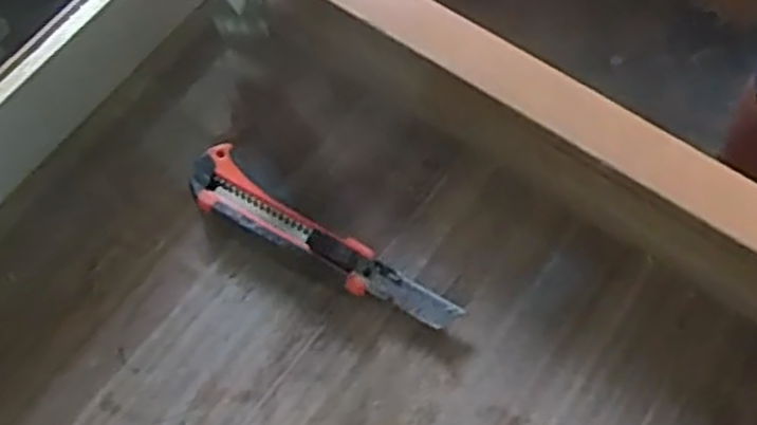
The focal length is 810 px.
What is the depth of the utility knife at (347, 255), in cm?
49.9
